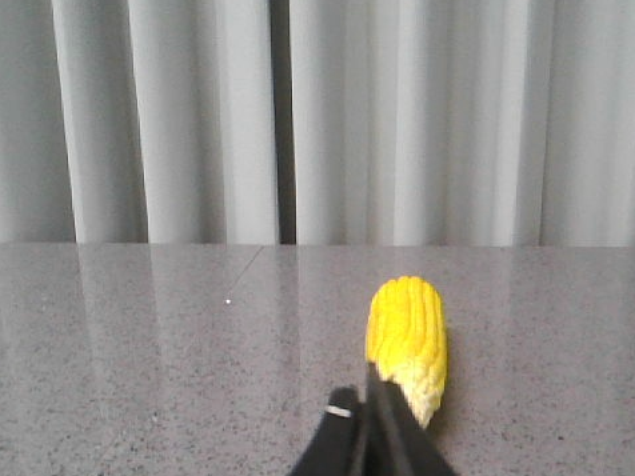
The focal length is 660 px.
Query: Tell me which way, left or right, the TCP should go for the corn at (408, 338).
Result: Going by the photo, right.
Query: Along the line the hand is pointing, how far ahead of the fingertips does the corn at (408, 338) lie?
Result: 232 millimetres from the fingertips.
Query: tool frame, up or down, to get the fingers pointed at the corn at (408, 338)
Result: Go down.
